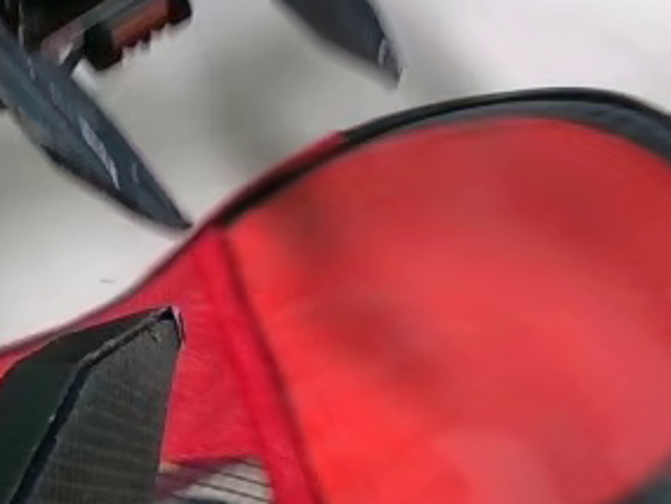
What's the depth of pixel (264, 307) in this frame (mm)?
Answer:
276
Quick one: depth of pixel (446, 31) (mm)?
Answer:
348
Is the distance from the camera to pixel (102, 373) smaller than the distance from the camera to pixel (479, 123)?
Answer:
yes
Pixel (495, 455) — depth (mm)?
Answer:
238
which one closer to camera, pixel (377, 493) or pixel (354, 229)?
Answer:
pixel (377, 493)
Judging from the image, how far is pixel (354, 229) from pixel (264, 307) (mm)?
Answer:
37
